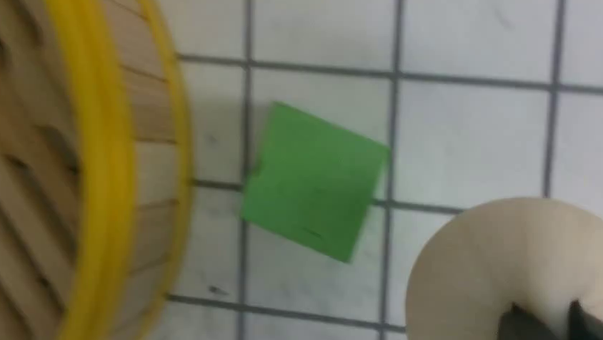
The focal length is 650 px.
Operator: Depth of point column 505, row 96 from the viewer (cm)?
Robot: About 20.6 centimetres
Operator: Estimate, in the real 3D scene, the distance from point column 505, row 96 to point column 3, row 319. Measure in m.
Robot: About 0.174 metres
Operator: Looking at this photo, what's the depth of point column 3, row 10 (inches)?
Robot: About 7.7 inches
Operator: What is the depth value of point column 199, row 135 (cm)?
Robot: About 22.0 centimetres
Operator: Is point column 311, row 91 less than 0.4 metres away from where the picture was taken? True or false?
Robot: True
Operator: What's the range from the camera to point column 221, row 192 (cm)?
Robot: About 22.1 centimetres
